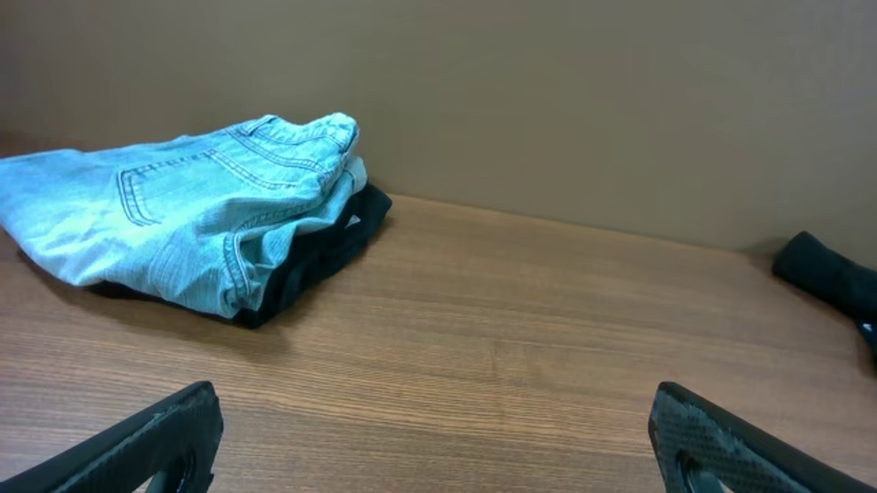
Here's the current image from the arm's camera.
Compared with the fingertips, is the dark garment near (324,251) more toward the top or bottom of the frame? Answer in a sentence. The dark garment near (324,251) is nearer the top of the frame than the fingertips.
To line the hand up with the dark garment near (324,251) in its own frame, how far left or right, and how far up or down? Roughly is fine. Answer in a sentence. To center the dark garment near (324,251) on the tool axis, the gripper moves 108 mm to the left and 116 mm down.
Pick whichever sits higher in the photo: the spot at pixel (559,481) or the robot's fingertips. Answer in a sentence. The robot's fingertips are higher in the photo.
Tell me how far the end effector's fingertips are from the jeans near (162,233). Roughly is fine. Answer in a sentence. Measured at the fingertips, my distance to the jeans near (162,233) is 293 mm.
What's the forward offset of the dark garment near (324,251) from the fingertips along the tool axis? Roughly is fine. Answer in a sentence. Counting only the direction the gripper points, the dark garment near (324,251) is ahead of the jaw tips by 304 mm.
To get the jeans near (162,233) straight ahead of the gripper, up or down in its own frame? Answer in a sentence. In the tool frame, the vertical direction toward the jeans near (162,233) is down.
